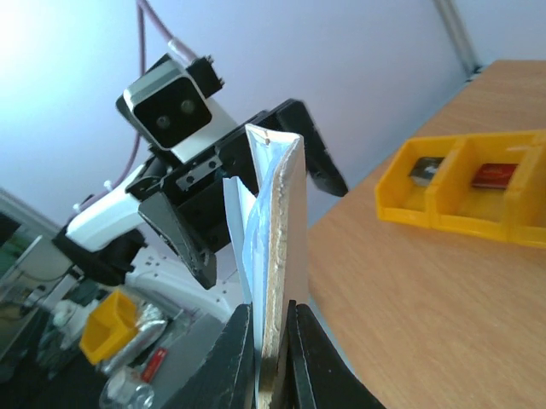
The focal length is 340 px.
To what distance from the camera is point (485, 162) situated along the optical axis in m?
0.603

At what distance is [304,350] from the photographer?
0.065 m

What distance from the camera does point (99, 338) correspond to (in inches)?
35.62

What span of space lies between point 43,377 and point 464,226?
4258 mm

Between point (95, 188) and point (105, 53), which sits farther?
point (95, 188)

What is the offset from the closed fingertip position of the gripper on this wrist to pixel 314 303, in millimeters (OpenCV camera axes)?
(88, 172, 583)

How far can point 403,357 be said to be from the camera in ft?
1.623

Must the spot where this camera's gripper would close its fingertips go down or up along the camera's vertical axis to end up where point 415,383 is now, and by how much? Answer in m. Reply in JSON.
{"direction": "down", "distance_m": 0.219}

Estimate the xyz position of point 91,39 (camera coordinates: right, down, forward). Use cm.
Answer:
(-33.5, -30.5, 62.2)

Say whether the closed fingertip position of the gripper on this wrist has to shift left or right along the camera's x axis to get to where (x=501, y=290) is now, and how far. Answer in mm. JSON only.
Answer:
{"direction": "right", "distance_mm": 325}

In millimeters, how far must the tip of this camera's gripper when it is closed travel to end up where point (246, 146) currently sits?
167

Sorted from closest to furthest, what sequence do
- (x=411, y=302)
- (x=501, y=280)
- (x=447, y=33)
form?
(x=501, y=280) → (x=411, y=302) → (x=447, y=33)

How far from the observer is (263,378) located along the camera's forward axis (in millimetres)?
74

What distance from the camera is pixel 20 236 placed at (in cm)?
80.7

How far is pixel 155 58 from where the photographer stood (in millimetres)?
663

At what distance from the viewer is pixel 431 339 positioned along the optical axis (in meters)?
0.486

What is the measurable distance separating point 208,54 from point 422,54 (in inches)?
20.82

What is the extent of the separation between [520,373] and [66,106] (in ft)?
2.768

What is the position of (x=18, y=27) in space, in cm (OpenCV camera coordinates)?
(-44.4, -30.7, 58.4)

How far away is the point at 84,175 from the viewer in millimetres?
719

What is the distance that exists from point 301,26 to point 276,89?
14.0 cm

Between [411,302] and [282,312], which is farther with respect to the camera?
[411,302]

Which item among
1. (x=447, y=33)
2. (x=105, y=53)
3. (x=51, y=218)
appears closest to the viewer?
(x=105, y=53)

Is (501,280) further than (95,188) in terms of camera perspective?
No

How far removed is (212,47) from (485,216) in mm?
605

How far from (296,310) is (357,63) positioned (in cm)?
81.6

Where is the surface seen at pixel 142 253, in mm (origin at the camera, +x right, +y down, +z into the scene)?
(-211, 84, 548)
